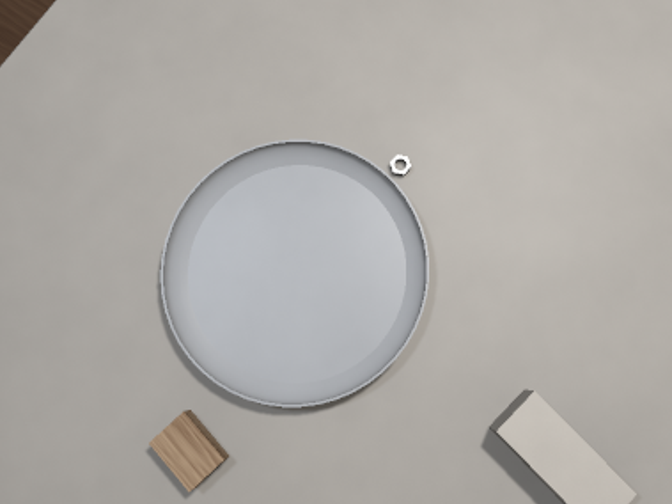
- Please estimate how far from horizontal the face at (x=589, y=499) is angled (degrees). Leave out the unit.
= 0
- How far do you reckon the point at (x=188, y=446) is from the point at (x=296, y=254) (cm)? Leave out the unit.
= 13.7
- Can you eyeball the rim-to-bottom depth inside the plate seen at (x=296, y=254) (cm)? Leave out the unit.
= 1.3
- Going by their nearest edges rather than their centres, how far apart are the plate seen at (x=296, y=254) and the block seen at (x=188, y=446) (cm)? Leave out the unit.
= 2.5
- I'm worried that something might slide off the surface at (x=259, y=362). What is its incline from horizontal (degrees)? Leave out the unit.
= 0
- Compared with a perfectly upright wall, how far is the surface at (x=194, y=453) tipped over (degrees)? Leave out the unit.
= 90
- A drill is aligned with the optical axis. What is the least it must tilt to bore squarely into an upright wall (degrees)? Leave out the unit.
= 81
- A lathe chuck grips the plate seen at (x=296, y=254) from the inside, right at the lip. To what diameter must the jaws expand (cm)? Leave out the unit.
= 17.1
